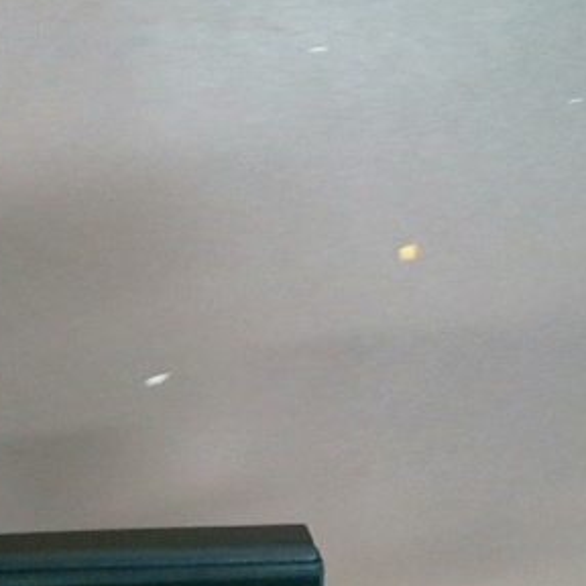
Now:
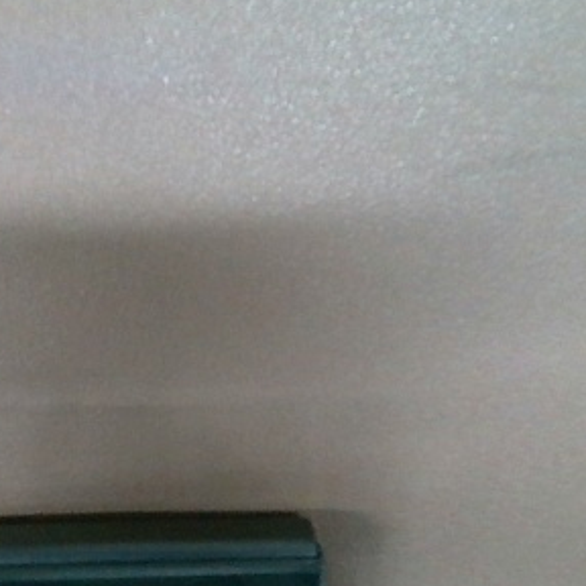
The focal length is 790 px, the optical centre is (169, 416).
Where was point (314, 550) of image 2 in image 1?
moved
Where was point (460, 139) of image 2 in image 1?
out of view
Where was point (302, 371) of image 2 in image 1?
out of view
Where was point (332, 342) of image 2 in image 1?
out of view
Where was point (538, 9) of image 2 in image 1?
out of view
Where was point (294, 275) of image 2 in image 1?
out of view
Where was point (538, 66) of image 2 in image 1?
out of view
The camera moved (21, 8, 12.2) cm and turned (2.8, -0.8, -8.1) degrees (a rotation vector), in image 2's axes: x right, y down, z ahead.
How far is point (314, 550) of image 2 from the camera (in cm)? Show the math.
Match in image 1: it moved, so can't triangulate
Depth ≈ 12.8 cm
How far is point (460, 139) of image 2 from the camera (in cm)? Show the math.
Match in image 1: out of view, so can't triangulate
Depth ≈ 12.0 cm
